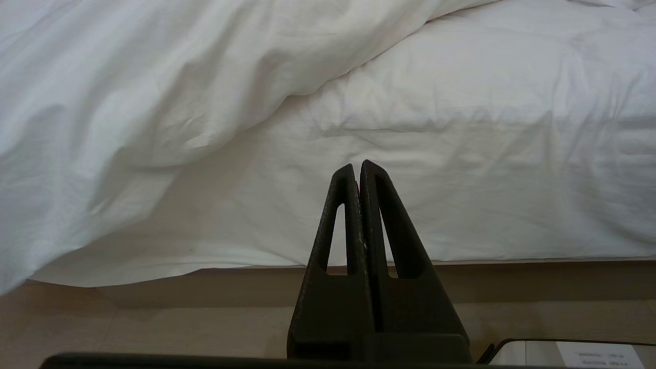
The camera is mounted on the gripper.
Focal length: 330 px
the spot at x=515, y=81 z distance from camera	35.9 cm.
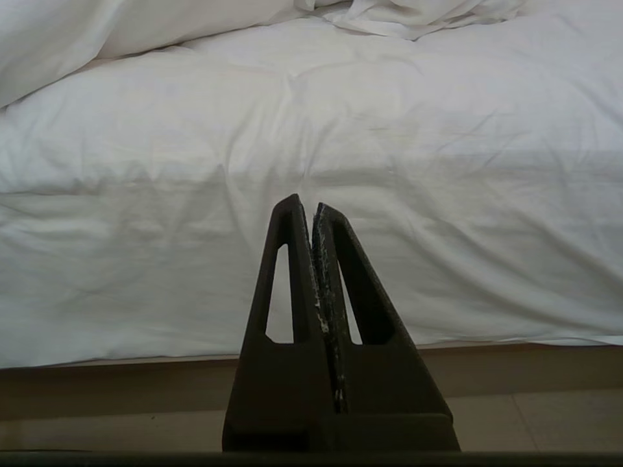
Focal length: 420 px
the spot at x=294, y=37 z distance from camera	49.1 cm.
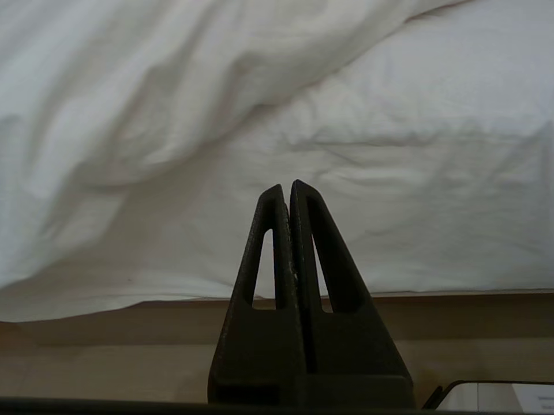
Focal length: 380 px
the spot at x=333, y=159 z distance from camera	37.8 cm.
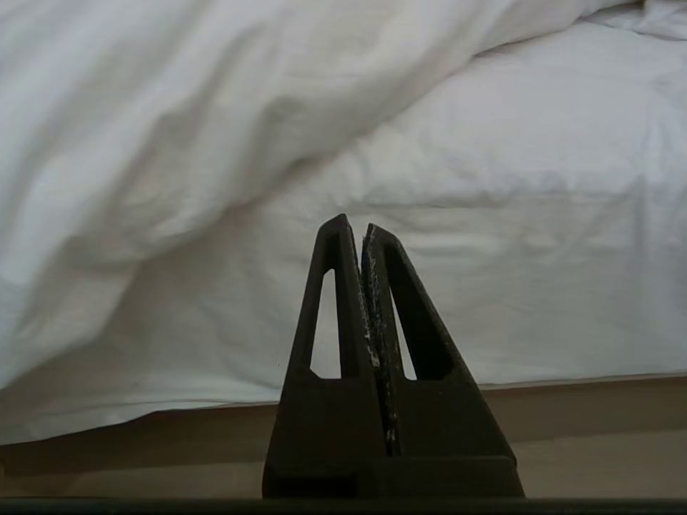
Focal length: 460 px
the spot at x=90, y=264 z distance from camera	26.9 cm.
